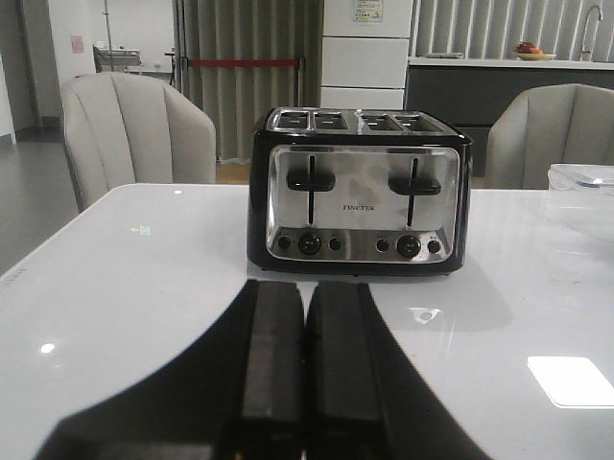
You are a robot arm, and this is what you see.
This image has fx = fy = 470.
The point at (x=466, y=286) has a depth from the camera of 55.9 cm.
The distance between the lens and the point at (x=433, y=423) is 7.0 cm.
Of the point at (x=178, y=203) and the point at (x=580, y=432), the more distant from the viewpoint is the point at (x=178, y=203).
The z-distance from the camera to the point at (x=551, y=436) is 34.4 cm.
